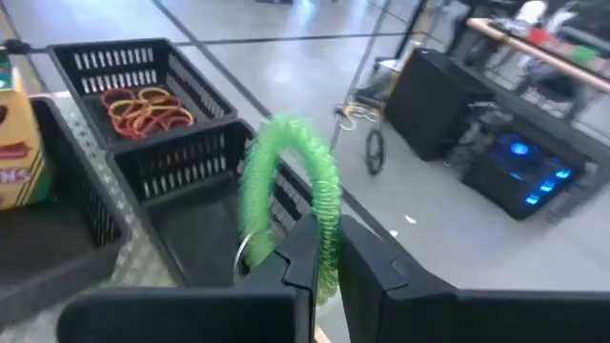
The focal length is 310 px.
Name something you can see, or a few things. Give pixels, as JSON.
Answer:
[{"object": "small metal ring", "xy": [240, 252]}]

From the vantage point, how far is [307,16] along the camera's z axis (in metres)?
3.840

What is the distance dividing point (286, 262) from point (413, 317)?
0.029 m

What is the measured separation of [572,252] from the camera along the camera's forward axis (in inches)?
75.26

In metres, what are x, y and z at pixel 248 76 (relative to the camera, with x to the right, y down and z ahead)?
(-0.423, -0.759, 2.427)

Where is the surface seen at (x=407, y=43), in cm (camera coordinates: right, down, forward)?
(109.2, -134.6, 318.3)

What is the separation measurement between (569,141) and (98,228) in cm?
240.9

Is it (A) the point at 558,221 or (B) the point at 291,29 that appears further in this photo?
(B) the point at 291,29

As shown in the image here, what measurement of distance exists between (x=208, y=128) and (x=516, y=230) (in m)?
2.230

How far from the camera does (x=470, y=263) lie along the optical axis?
5.373ft

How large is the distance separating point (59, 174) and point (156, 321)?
273 millimetres

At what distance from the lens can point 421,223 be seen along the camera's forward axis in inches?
69.24

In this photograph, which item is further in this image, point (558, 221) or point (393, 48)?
point (393, 48)

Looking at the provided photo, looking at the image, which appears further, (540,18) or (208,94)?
(540,18)

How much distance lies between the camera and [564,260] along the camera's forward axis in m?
1.838

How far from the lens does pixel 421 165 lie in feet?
7.102

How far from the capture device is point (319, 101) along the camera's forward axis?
243.2cm

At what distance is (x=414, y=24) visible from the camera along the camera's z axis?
10.177 ft
